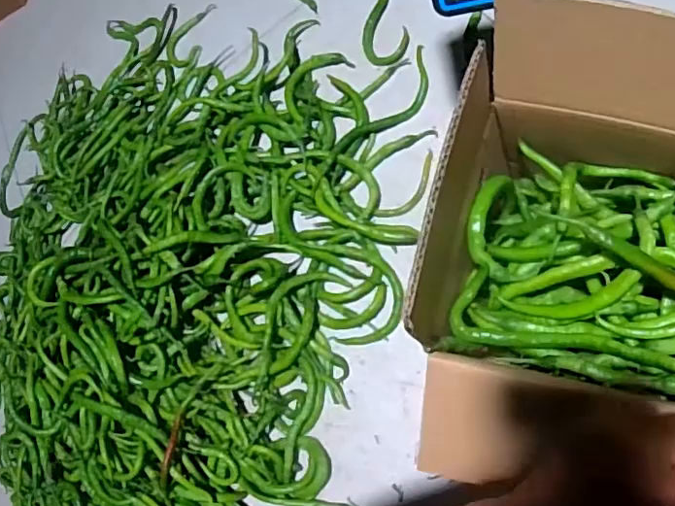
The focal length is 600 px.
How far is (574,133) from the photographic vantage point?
17.29 inches

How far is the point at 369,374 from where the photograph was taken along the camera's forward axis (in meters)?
0.75

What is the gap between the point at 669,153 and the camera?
407 mm

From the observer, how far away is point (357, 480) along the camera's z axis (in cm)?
72.0

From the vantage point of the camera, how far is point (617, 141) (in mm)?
425

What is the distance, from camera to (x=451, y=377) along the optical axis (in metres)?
0.39

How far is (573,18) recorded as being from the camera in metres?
0.35
